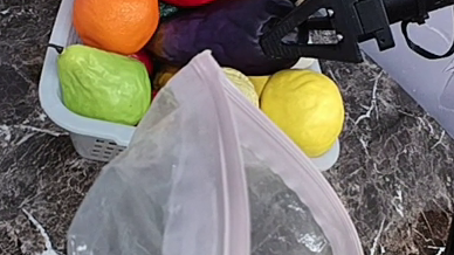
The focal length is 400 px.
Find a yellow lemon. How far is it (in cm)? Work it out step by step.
Position in the image: (301, 101)
Edge pixels: (276, 74), (338, 136)
Size in the image = sqrt((338 - 276)^2 + (136 - 74)^2) = 88 px
Real size ≈ 7.4 cm
Distance = focal length * real size / size in the image = 400 * 7.4 / 88 = 33.6 cm
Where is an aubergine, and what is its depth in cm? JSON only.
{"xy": [228, 26], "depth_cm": 31.8}
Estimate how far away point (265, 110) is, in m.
0.329
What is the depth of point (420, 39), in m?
0.704
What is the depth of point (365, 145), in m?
0.556
